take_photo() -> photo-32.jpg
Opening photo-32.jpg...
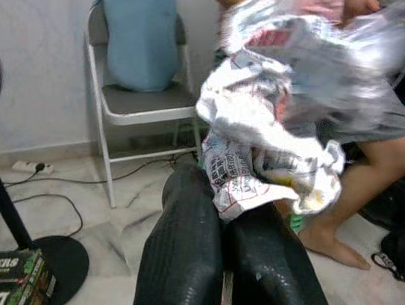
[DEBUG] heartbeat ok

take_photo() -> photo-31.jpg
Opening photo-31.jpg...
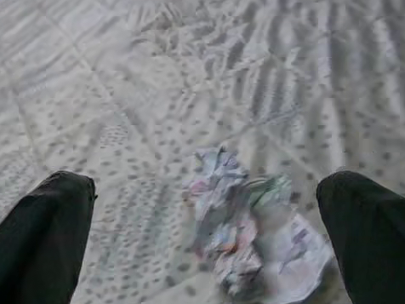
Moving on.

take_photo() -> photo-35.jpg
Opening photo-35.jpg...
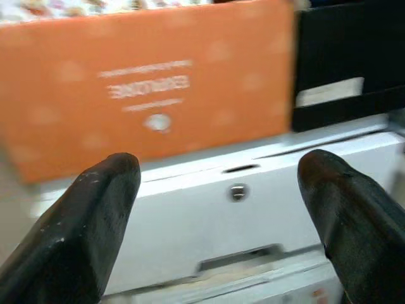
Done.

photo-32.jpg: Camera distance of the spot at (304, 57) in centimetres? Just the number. 7.6
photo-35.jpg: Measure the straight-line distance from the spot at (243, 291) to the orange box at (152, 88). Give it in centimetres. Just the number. 37.5
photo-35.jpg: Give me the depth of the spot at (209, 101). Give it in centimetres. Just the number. 25.4
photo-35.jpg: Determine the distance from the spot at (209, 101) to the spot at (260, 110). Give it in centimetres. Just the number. 5.7
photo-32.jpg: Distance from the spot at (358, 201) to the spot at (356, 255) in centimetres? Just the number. 23.3
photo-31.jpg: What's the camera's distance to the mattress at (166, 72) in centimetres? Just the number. 41.0
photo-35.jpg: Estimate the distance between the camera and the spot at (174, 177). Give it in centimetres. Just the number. 29.0
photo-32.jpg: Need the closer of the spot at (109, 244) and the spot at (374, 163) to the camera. spot at (374, 163)
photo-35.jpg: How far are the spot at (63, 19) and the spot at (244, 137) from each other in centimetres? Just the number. 19.5
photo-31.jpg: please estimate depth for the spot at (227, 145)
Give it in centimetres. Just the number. 31.0
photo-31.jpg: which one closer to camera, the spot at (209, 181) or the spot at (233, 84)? spot at (209, 181)
